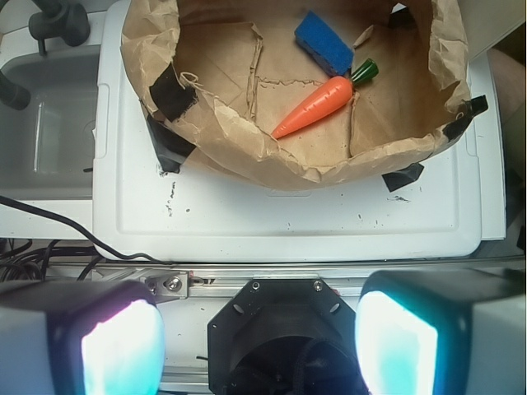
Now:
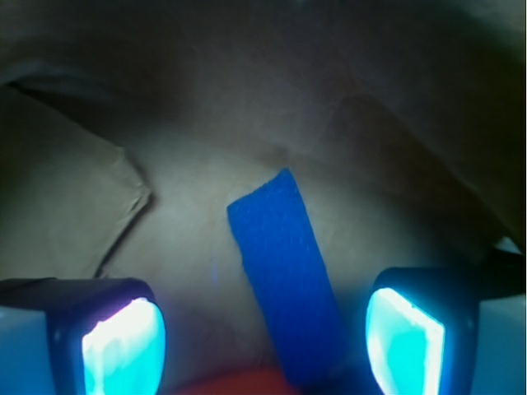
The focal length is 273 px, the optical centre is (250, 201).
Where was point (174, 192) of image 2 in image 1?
[269, 40]
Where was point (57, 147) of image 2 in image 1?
[212, 41]
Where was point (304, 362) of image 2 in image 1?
[342, 64]
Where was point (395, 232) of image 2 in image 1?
[355, 23]
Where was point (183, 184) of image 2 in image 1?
[270, 36]
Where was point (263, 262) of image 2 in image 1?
[316, 40]
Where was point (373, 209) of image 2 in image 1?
[344, 18]
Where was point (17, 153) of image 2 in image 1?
[194, 50]
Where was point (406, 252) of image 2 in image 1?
[362, 29]
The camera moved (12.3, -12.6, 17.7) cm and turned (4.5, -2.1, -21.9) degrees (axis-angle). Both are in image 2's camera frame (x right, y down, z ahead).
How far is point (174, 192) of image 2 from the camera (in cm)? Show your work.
Same point in image 1: (269, 40)
Lens distortion: small
Corrected for the turn = (269, 40) rotated by (-4.5, 2.1, 21.9) degrees = (331, 86)
Disparity in x = 331 - 174 = 157 px
Pixels from centre = 331 - 250 = 81 px
Depth = (focal length * move right - pixels from centre * move ahead) / disparity = (273 * 12.3 - 81 * 17.7) / 157 = (3357.9 - 1433.7) / 157 = 1924.2 / 157 = 12.3 cm
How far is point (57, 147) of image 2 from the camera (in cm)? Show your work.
Same point in image 1: (212, 41)
Lens distortion: too large to triangulate
Depth by eye ≈ 12.2 cm
